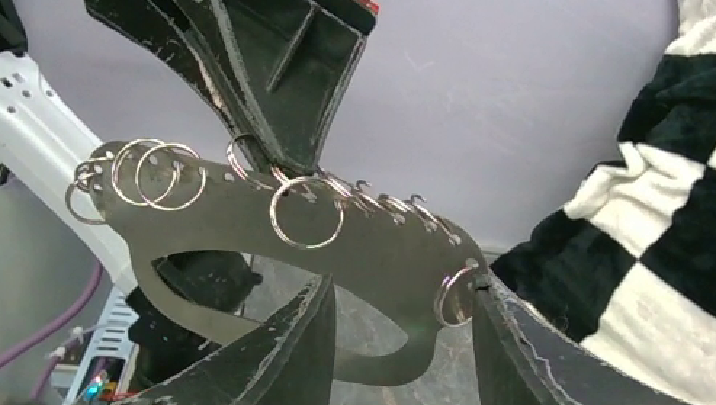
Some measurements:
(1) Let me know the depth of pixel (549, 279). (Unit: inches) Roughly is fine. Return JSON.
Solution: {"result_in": 28}
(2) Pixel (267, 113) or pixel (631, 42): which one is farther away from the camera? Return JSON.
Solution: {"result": "pixel (631, 42)"}
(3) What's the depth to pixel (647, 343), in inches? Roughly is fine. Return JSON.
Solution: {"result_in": 24}
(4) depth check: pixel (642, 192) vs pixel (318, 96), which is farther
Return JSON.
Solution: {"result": "pixel (642, 192)"}
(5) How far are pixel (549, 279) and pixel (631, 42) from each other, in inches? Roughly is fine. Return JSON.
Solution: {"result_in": 12}
